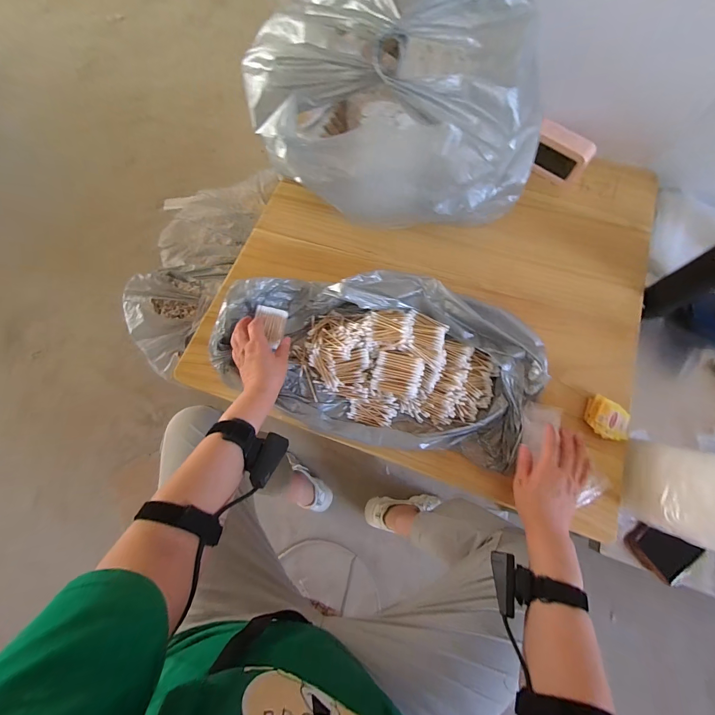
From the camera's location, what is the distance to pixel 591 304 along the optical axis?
2.083 ft

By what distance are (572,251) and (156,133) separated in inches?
72.29

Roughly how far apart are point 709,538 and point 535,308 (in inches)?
16.41

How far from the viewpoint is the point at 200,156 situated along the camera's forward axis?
5.124ft

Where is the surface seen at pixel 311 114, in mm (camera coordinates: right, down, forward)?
(-76, -404, 549)

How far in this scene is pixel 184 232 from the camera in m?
1.19

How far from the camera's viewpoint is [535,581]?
413 millimetres

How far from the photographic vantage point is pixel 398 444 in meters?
0.54

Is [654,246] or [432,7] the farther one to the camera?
[654,246]

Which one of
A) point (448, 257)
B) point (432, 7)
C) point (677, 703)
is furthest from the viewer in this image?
point (677, 703)

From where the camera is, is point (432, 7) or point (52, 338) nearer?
point (432, 7)

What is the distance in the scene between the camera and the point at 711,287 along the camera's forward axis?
601 millimetres

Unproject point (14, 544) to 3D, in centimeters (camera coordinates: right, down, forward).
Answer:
(-125.7, 68.7, 121.0)

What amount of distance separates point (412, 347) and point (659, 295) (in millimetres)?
525

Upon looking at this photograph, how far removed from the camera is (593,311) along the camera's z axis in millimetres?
632

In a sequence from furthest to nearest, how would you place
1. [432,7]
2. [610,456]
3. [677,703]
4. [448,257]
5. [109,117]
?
[109,117], [677,703], [448,257], [610,456], [432,7]

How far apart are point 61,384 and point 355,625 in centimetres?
138.4

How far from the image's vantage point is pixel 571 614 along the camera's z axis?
0.39 metres

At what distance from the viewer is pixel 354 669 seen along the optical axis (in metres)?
0.40

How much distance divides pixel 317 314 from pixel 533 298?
433mm

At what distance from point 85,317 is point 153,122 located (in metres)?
1.00

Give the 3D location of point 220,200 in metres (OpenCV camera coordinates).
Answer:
(-0.480, -0.553, 1.158)

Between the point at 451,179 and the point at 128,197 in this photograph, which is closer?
the point at 451,179
